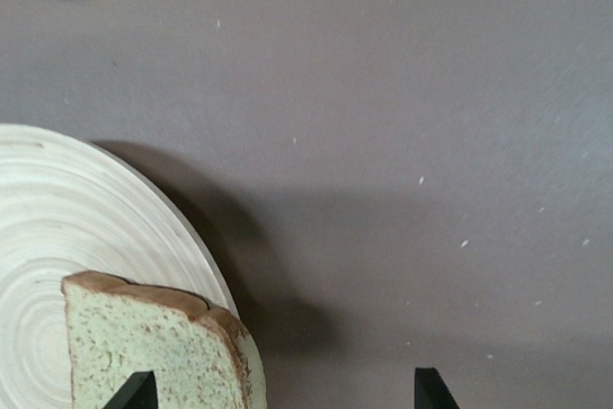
Suppose I mirror this picture across its horizontal axis. Would the plate at (47, 206) then appear on the left or right?
Answer:
Left.
From which side should air be blown at the plate at (47, 206) to move it away from the photo's middle, right or left?
Answer:
Right.
